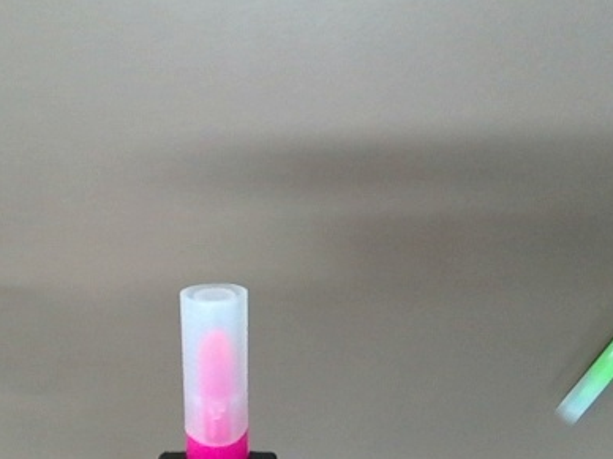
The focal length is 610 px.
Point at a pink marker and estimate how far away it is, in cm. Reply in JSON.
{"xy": [212, 309], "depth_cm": 14.0}
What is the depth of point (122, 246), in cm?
43.6
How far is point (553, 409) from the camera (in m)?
0.442
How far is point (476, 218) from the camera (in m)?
0.400
